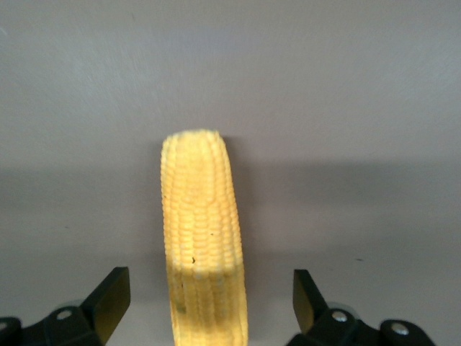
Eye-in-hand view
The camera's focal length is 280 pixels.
The in-plane displacement between the gripper axis and the corn amounts to 7 mm to the left and 36 mm up.
